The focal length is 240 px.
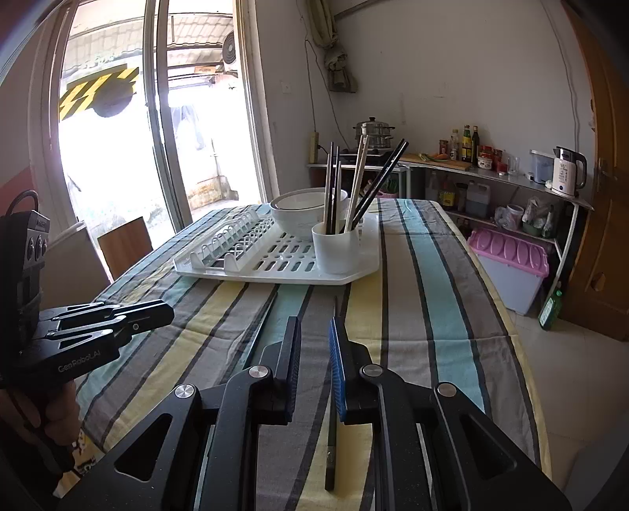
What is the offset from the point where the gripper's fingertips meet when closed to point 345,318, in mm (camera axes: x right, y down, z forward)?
(38, 30, 155)

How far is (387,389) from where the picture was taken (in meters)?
0.067

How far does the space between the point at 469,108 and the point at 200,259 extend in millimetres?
1731

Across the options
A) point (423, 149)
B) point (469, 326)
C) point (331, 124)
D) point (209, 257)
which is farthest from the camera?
point (331, 124)

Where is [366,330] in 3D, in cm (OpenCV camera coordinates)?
(6.1, 7.5, 26.3)

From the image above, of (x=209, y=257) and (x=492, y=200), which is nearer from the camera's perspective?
(x=209, y=257)

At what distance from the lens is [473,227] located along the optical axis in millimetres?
1362

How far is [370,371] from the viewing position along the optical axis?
0.077 m

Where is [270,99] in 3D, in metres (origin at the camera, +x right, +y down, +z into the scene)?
(-0.272, -1.055, 1.276)

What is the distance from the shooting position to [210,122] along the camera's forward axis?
2614 mm

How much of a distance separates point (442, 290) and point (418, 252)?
0.377 ft

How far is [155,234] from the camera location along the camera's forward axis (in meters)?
1.189

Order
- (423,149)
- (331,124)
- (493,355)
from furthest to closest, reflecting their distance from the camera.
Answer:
(331,124) > (423,149) > (493,355)

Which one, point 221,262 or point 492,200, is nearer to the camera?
point 221,262

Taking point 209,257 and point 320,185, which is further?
point 320,185

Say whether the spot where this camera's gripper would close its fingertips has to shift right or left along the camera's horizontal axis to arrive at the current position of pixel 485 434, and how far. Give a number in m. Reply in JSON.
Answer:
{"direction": "right", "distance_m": 0.048}

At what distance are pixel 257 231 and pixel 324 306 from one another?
0.313 m

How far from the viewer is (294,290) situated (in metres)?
0.342

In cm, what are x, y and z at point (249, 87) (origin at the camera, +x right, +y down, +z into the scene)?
(-41.1, -114.5, 123.1)

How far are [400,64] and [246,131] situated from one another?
4.082ft

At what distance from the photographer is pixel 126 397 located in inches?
7.30

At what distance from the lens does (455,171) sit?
1.013 meters

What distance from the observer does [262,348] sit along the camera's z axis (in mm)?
255

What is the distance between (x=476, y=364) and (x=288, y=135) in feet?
5.373

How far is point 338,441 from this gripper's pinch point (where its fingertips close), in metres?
0.112

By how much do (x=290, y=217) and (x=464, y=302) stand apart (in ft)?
1.018

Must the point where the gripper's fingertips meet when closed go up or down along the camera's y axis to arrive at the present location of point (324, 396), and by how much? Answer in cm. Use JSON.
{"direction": "down", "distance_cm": 8.4}
